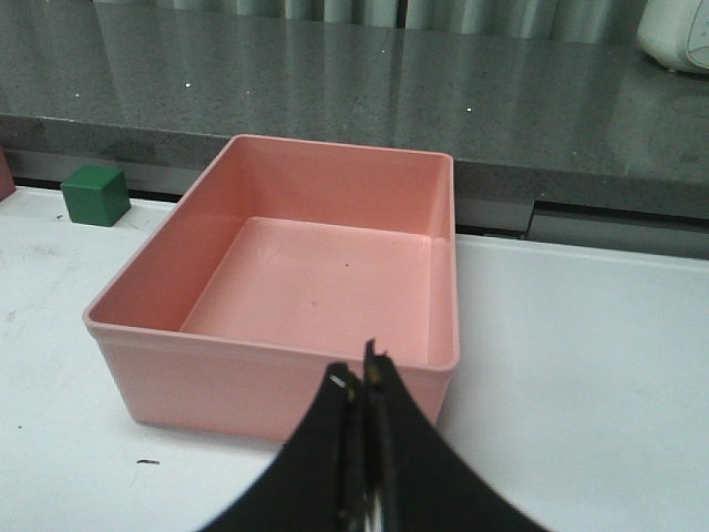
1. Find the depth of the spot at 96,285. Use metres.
0.534 m.
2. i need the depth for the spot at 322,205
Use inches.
24.6 in.
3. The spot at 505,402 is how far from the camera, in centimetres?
43.5 cm.
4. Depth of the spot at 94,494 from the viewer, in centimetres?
35.6 cm.
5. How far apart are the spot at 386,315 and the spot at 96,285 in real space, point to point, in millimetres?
282 mm.
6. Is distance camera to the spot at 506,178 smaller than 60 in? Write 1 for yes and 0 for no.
1
